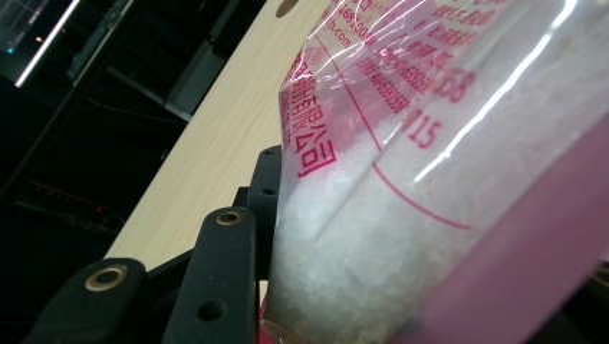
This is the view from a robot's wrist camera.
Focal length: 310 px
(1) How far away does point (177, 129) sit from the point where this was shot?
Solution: 5.9 feet
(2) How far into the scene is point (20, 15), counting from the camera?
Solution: 4.2 feet
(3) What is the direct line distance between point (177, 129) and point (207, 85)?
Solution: 1.2 feet
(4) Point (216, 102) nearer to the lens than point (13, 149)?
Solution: Yes
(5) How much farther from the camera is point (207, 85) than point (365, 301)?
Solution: 5.2 feet
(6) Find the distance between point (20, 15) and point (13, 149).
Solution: 1.8 feet
